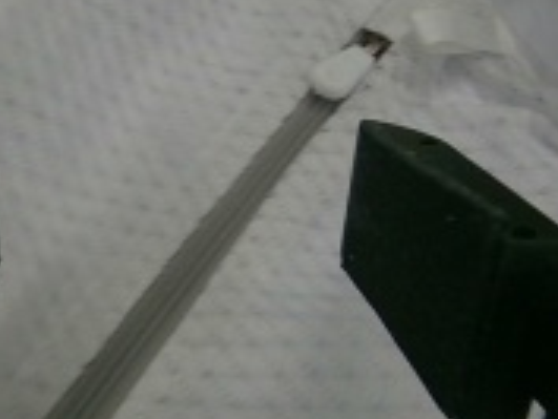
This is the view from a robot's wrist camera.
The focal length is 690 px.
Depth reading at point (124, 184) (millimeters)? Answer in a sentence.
The camera is 151 mm from point (124, 184).
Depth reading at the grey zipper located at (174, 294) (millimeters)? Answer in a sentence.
The camera is 146 mm from the grey zipper located at (174, 294).
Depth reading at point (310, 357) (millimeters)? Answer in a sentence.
The camera is 150 mm from point (310, 357).
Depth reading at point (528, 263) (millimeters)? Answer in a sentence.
The camera is 80 mm from point (528, 263).
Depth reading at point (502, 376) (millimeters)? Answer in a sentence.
The camera is 85 mm from point (502, 376).
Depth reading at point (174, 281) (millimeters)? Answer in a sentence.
The camera is 148 mm from point (174, 281).
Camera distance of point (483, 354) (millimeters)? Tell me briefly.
Roughly 84 mm from the viewpoint.
